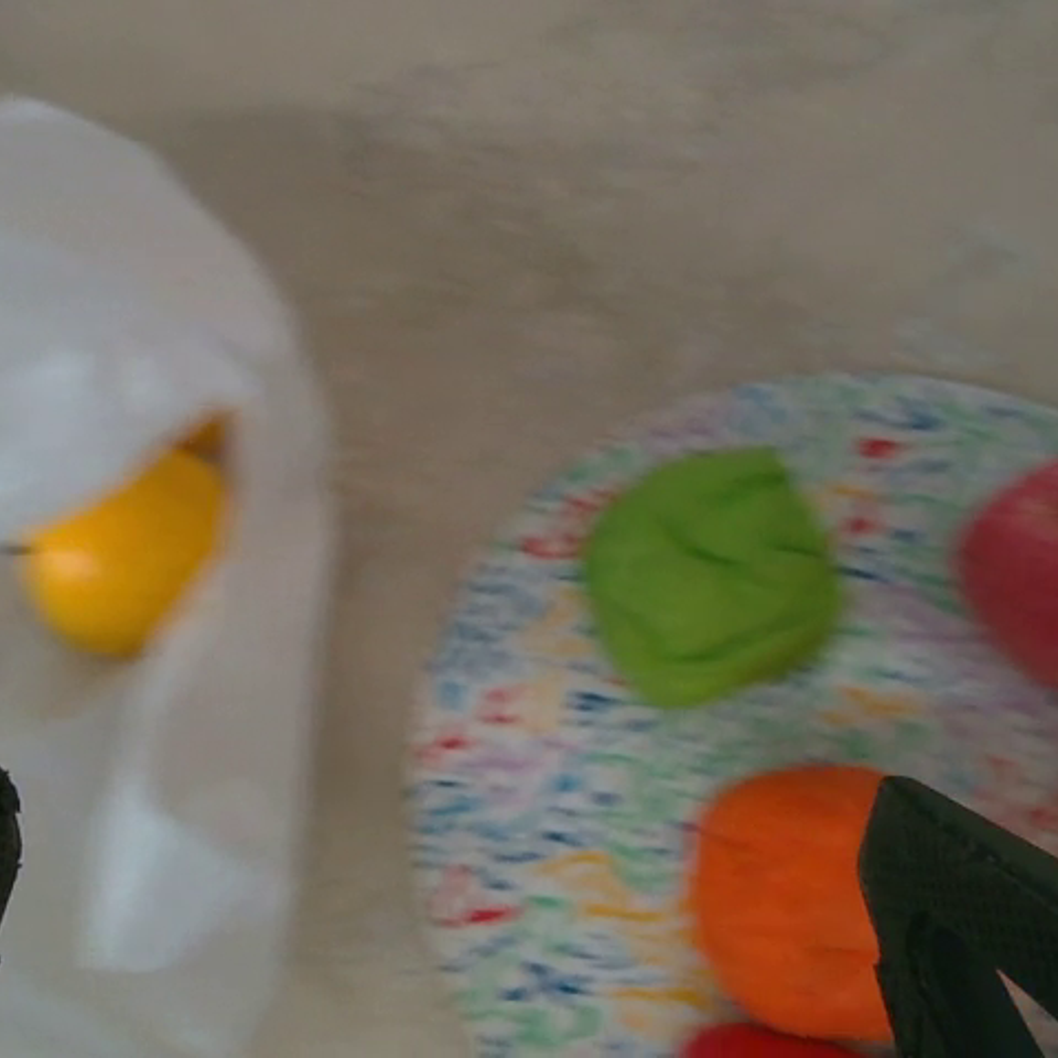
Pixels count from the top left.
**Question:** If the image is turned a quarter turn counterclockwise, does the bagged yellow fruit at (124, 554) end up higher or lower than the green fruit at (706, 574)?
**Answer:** lower

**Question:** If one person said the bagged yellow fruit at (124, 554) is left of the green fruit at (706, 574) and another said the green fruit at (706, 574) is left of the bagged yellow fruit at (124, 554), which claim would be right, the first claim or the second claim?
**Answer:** the first claim

